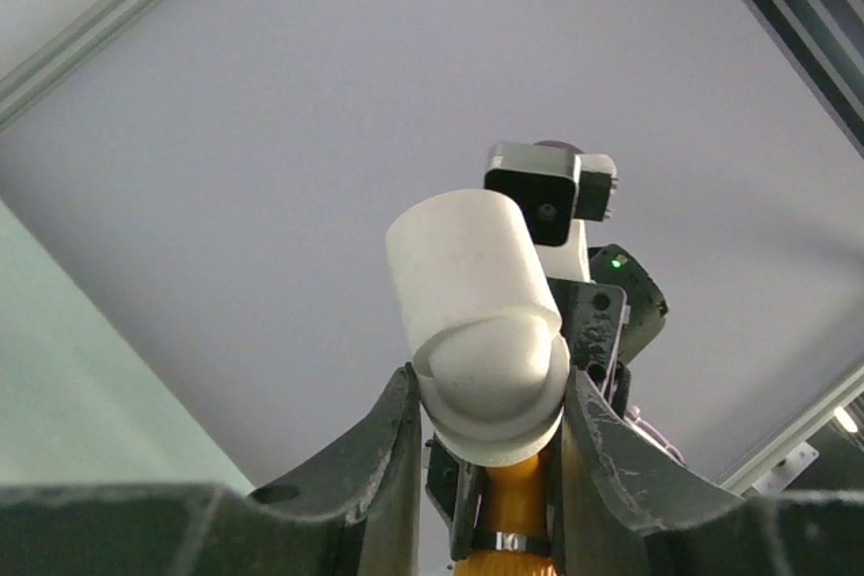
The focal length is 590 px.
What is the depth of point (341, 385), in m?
0.813
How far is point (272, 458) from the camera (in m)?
0.810
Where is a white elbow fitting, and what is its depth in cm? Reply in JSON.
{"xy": [477, 306], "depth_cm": 11.6}
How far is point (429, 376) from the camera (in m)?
0.122
